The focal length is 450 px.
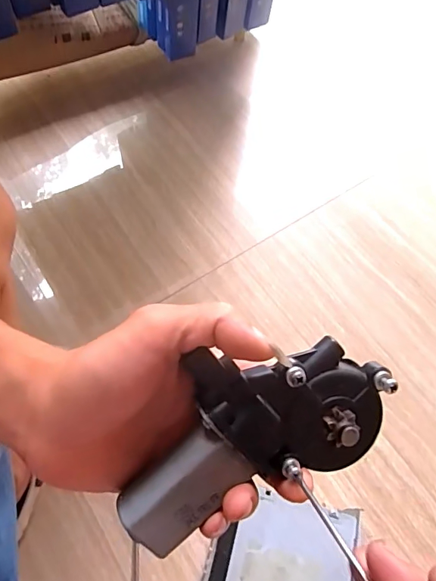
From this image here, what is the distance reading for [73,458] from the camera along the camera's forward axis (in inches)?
8.14

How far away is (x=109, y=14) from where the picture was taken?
2.804 ft

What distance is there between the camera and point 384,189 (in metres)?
0.86

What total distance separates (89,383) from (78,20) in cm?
87.1

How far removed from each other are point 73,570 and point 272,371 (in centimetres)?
51.8

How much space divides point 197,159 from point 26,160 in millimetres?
342

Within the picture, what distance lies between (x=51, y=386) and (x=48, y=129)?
2.691 feet

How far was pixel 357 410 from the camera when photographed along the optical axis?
23.8cm

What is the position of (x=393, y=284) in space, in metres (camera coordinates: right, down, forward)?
(0.303, -0.013, 0.789)

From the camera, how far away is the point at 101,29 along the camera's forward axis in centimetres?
86.5

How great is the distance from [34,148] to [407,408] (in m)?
0.82

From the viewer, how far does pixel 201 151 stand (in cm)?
91.4

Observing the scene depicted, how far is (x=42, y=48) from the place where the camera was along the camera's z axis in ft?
2.75

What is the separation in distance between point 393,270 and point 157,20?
25.22 inches

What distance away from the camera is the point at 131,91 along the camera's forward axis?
102.6 centimetres

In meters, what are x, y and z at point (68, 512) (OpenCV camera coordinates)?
(-0.199, 0.293, 0.595)

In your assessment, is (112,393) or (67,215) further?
(67,215)

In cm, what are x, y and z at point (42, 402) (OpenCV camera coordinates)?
(-8.0, 5.1, 20.2)

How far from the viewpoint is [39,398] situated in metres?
0.20
